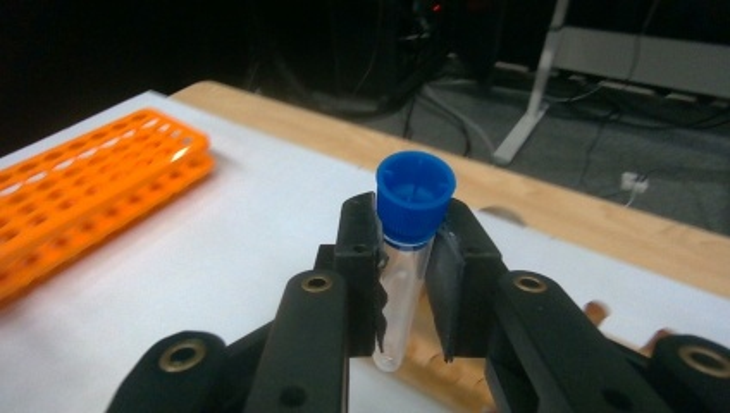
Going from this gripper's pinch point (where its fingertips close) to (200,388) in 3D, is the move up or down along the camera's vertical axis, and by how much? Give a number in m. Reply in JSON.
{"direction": "down", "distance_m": 0.019}

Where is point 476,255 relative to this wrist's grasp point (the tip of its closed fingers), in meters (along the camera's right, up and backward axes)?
(0.013, -0.003, 0.039)

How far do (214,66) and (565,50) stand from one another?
1.350 meters

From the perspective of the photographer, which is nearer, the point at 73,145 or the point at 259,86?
the point at 73,145

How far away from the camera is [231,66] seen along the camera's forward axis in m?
1.508

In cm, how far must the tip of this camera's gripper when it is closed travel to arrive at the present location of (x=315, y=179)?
29.3

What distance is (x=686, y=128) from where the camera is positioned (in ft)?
5.075

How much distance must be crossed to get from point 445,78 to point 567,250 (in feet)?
6.060

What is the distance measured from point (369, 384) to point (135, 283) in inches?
8.30

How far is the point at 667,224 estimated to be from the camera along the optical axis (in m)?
0.352

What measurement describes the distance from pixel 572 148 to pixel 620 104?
1.591ft

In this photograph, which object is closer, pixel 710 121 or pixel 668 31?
pixel 668 31

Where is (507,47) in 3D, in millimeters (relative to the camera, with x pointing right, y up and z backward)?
(732, 815, -1909)

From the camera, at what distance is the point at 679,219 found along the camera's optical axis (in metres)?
1.182

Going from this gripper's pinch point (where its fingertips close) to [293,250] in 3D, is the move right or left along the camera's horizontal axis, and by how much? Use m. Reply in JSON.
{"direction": "left", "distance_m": 0.070}

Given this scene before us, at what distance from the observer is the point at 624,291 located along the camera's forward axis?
0.280 m

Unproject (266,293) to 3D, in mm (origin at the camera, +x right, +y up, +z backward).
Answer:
(-77, -69, -295)

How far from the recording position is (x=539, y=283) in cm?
7.0

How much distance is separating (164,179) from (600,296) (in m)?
0.401

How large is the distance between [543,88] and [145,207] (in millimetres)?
1568

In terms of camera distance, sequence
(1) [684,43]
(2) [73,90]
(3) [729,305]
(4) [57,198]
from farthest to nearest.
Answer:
(1) [684,43] > (2) [73,90] > (4) [57,198] > (3) [729,305]

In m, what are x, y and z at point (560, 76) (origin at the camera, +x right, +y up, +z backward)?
(1.003, 0.663, -1.903)

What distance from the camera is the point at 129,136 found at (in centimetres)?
39.2

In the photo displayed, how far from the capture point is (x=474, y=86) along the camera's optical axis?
6.268ft

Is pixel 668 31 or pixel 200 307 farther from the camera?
pixel 668 31

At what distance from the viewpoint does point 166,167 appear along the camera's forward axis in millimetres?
353

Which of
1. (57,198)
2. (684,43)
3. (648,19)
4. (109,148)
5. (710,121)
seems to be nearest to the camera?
(57,198)
